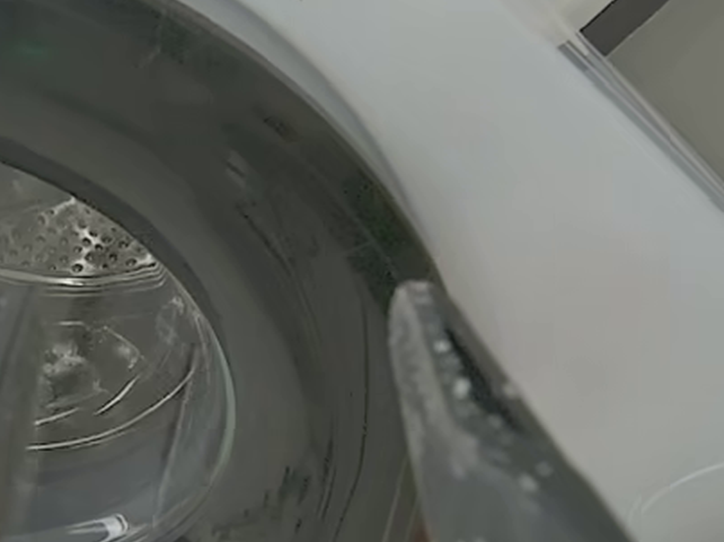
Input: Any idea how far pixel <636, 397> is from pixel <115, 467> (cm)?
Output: 28.6
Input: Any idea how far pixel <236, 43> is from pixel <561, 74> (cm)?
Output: 13.9
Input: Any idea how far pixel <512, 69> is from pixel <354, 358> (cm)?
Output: 12.8
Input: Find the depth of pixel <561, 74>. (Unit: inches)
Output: 14.1
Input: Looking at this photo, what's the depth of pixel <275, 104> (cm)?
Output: 28.8
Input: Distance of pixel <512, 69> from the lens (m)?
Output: 0.352
